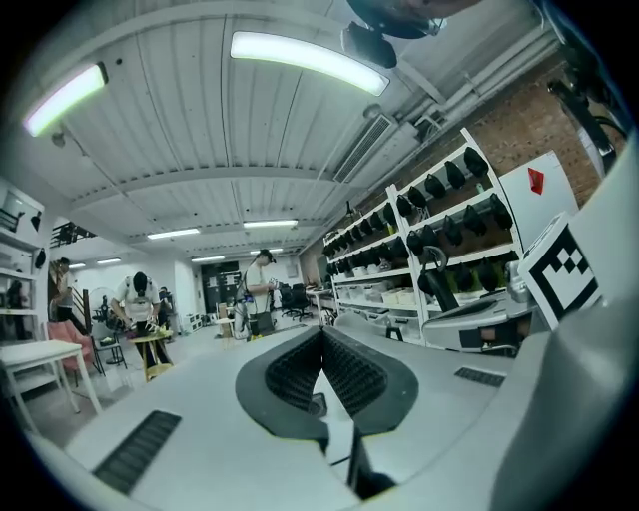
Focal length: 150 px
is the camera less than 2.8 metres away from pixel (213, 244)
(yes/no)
No
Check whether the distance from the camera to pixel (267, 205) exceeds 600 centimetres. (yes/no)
No
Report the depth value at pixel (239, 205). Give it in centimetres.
About 305.0 centimetres from the camera.
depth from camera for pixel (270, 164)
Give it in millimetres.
2147 millimetres.
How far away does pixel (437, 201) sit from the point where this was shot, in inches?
Approximately 66.3 inches.
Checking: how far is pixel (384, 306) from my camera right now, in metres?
Roughly 1.952 metres.
